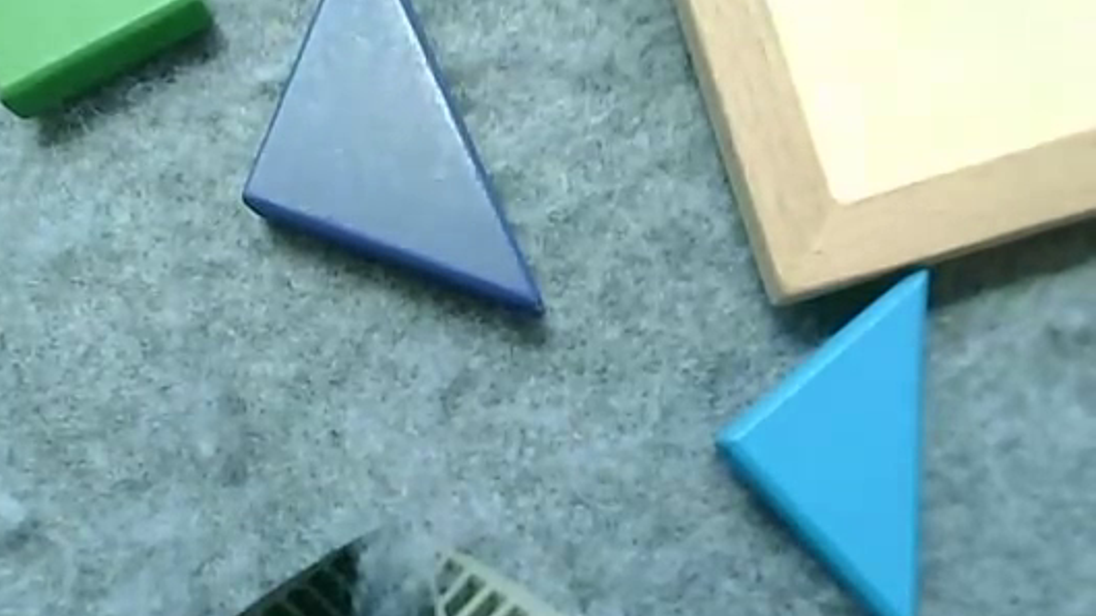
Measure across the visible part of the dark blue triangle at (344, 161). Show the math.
Actual size ≈ 3.2 cm
Endpoints: (248, 205), (456, 112)
Apparent size = √((456 − 248)² + (205 − 112)²) = 228 px
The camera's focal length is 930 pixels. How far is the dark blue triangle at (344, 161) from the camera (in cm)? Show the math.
Depth = focal length × actual size / apparent size = 930 × 3.2 / 228 = 13.1 cm
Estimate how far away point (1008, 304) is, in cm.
12.4
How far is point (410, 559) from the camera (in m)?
0.133
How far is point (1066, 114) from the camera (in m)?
0.118
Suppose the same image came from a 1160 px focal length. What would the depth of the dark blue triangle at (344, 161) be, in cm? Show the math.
Depth = focal length × actual size / apparent size = 1160 × 3.2 / 228 = 16.3 cm
